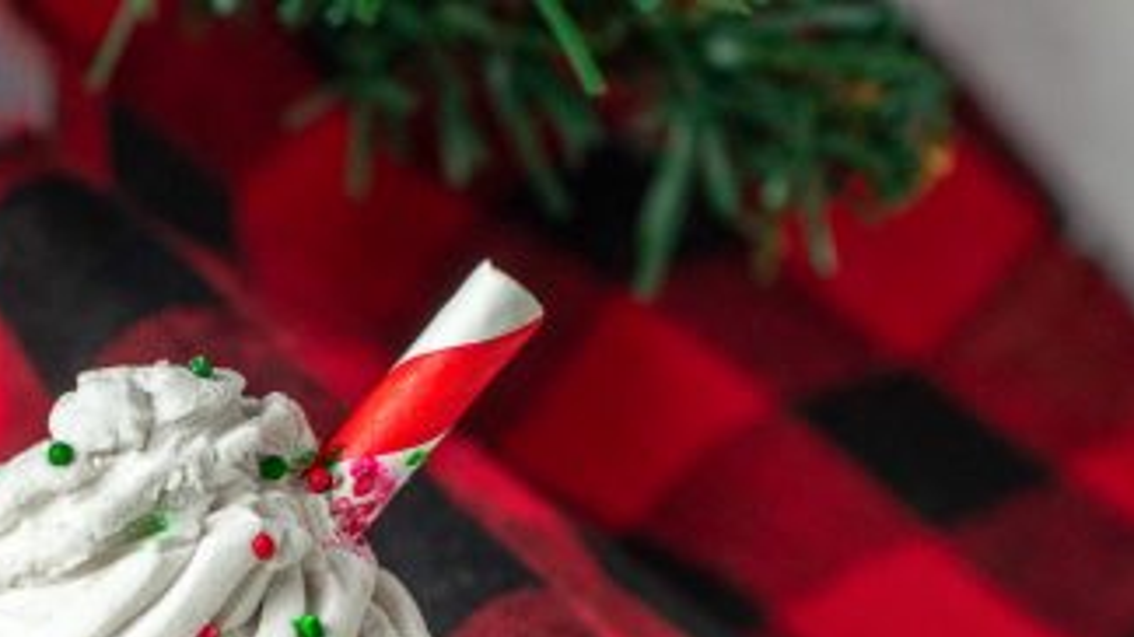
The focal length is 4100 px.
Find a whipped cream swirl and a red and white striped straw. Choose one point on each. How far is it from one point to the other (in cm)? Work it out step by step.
Whipped cream swirl: at (173, 610), depth ≈ 27.7 cm
Red and white striped straw: at (425, 397), depth ≈ 29.2 cm
Gap in the image plane ≈ 2.4 cm
Depth gap = 29.2 − 27.7 = 1.5 cm
Total distance = √(gap in the image plane² + depth gap²) = √(2.4² + 1.5²) = 2.8 cm
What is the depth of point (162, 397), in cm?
28.4
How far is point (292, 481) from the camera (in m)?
0.29
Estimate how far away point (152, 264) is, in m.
0.37
